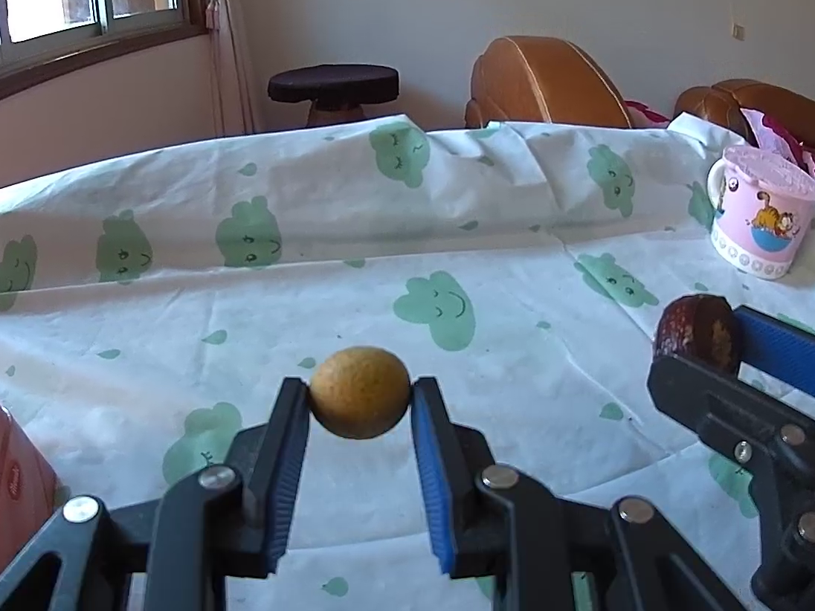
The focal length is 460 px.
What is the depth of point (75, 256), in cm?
28.0
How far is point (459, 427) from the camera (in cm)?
9.6
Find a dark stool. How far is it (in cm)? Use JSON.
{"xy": [336, 91], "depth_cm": 181.6}
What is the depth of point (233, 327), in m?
0.241
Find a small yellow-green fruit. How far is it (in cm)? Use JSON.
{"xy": [361, 386], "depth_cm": 11.0}
